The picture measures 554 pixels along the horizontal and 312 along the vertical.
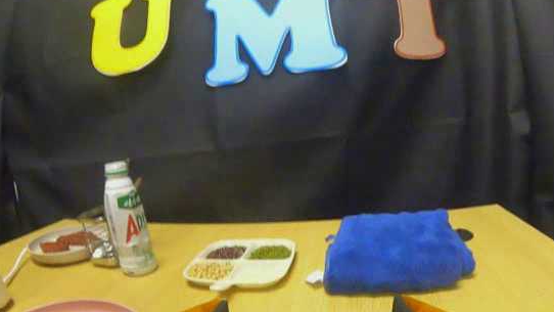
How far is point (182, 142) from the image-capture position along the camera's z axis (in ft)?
2.880

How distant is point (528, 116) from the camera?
720mm

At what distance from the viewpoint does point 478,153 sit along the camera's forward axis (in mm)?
777

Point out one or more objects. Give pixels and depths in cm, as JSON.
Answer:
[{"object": "small plate", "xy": [57, 244], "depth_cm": 60.2}, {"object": "bottle", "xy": [129, 219], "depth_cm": 48.4}, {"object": "blue towel", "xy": [398, 252], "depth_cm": 38.0}]

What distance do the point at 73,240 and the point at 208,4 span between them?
31.21 inches

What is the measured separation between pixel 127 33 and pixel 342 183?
82.8 centimetres

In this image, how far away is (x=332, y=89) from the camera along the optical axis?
2.695 ft

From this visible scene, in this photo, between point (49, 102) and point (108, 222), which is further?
point (49, 102)

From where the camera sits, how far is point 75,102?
93.3cm

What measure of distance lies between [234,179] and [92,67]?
24.87 inches

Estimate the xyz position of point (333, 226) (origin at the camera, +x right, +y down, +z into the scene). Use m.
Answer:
(0.110, 0.160, 0.640)

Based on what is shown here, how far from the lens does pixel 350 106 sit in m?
0.818

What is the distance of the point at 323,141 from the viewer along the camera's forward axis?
0.830 meters

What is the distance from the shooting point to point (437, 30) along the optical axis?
78.6cm

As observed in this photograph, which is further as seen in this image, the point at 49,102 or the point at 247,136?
the point at 49,102

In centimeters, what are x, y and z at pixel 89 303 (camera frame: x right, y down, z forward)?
(-24.2, 20.4, 33.3)

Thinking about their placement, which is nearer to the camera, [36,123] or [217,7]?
[217,7]

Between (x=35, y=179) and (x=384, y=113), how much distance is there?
3.849ft
